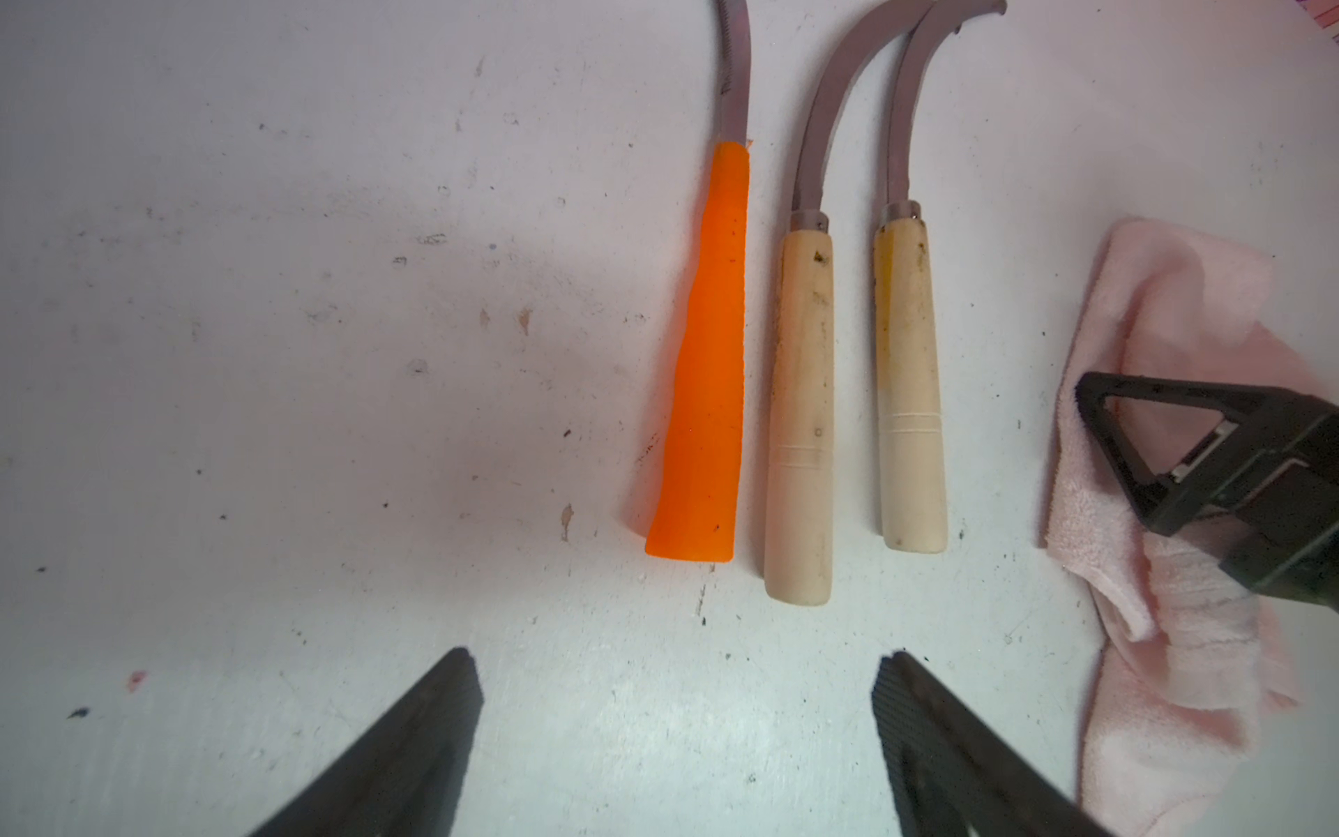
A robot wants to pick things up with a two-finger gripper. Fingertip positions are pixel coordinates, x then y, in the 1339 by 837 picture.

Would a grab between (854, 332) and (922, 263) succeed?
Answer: Yes

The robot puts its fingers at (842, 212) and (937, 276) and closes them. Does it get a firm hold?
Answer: Yes

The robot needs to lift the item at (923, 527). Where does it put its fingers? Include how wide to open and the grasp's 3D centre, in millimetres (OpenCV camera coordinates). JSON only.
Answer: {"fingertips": [[833, 310], [943, 323]], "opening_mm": 62, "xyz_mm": [95, -38, 202]}

